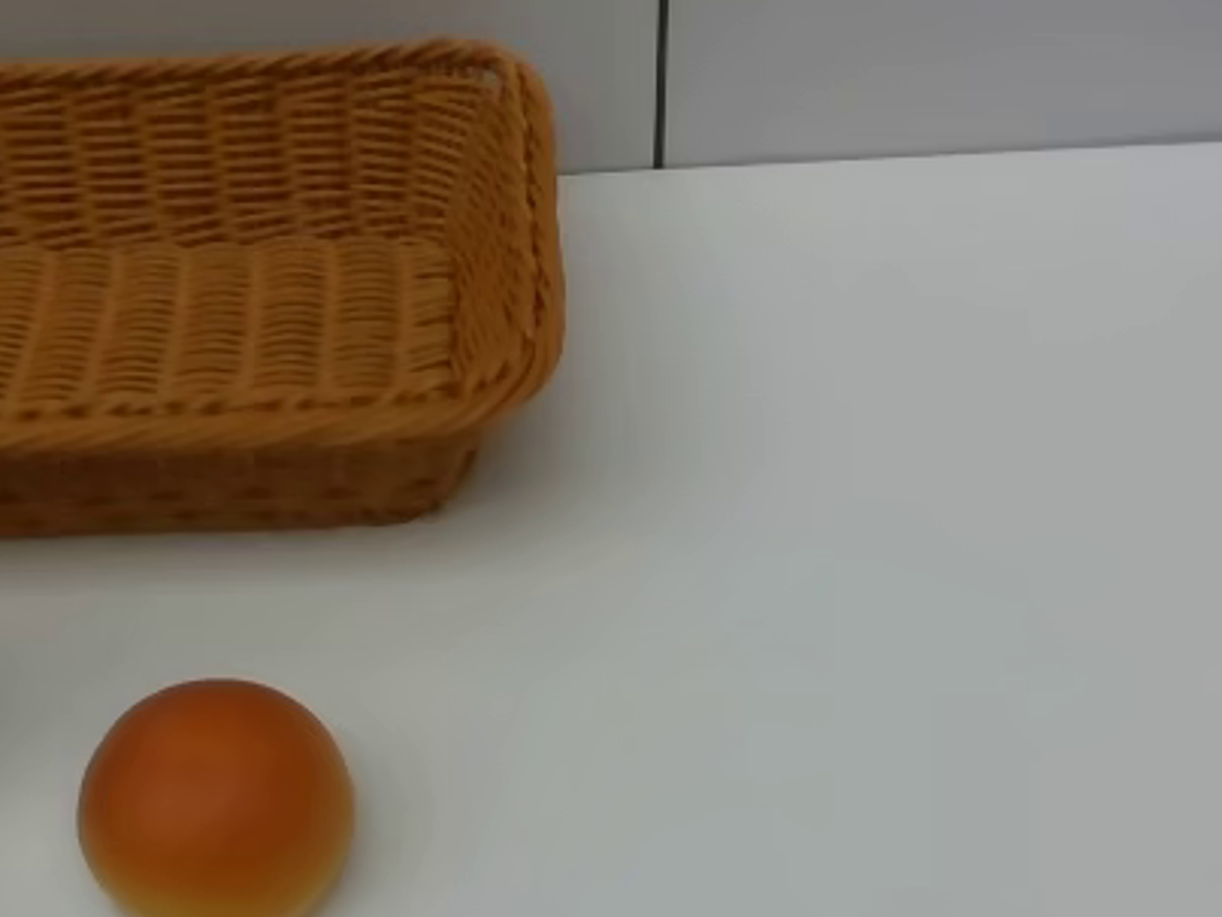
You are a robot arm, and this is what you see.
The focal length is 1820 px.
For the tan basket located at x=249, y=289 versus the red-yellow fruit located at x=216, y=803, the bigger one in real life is the tan basket.
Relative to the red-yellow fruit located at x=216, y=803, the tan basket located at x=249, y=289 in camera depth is farther.
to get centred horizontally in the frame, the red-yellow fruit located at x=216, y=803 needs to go right.
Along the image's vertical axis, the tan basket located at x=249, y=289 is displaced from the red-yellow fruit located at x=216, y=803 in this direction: up.
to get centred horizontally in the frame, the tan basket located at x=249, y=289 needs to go right.
